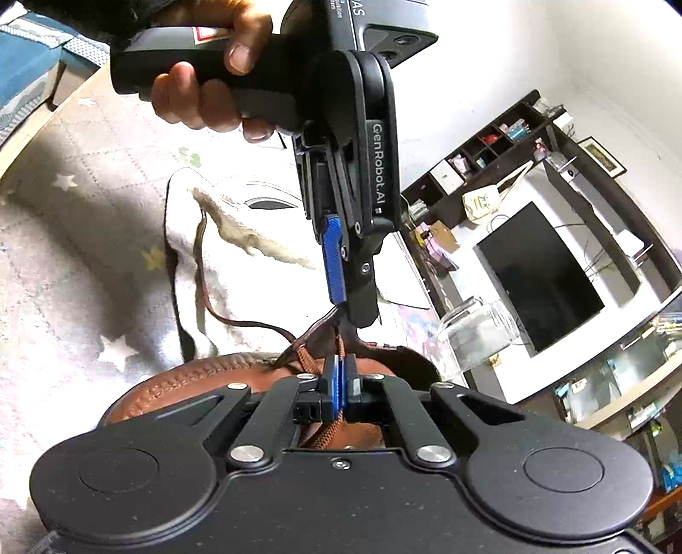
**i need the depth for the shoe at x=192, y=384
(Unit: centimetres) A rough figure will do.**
Roughly 15 cm.

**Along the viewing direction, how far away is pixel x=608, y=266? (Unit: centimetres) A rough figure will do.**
Maybe 169 cm.

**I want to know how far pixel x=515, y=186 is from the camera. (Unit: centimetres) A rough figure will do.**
I'd estimate 231 cm.

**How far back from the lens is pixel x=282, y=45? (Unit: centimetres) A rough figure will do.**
13 cm from the camera.

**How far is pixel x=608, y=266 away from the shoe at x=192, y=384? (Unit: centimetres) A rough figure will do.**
Estimated: 252 cm.

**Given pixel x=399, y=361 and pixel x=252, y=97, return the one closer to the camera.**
Pixel x=252, y=97.

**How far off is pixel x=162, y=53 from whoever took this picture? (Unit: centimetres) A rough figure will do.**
Looks like 11 cm.

